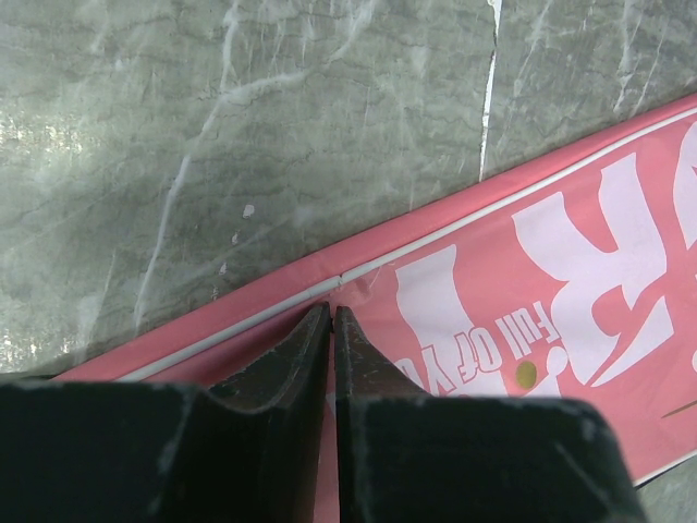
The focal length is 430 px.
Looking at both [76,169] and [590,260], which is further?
[590,260]

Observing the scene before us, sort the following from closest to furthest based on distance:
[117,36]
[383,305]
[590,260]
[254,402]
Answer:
1. [254,402]
2. [117,36]
3. [383,305]
4. [590,260]

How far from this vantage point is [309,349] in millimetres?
102

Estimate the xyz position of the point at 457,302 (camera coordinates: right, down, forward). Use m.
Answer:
(0.046, 0.016, 0.175)

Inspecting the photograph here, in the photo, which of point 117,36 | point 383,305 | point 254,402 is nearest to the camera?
point 254,402

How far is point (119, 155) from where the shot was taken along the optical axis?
0.396 ft

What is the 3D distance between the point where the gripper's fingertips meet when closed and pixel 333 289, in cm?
1.0

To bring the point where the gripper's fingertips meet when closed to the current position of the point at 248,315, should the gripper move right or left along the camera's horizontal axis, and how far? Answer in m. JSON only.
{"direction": "left", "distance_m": 0.027}

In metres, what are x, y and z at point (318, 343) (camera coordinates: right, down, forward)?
(-0.007, 0.020, 0.109)

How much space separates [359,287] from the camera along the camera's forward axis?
0.159m

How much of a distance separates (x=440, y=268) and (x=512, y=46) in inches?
3.99

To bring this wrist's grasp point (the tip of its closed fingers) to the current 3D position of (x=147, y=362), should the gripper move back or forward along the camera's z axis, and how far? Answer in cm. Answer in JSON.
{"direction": "back", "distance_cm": 1.9}

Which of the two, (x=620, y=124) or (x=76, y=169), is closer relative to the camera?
(x=76, y=169)

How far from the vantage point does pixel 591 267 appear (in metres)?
0.199

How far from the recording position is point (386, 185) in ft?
0.535

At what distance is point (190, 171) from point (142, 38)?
0.038m

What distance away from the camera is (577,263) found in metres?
0.196

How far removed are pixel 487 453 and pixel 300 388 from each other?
52 mm

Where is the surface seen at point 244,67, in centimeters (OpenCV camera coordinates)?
(-3.2, -6.2, 13.3)

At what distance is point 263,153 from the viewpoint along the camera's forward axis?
0.140 m

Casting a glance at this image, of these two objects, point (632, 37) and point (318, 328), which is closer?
point (318, 328)

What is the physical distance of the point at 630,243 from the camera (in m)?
0.206

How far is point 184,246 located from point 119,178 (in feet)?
0.088

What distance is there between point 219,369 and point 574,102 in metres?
0.200

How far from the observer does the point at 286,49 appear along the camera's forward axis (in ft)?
0.452

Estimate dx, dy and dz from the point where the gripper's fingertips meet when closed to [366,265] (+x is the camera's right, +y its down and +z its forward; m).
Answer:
(0.013, -0.017, 0.011)

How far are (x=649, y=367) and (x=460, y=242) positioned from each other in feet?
0.427
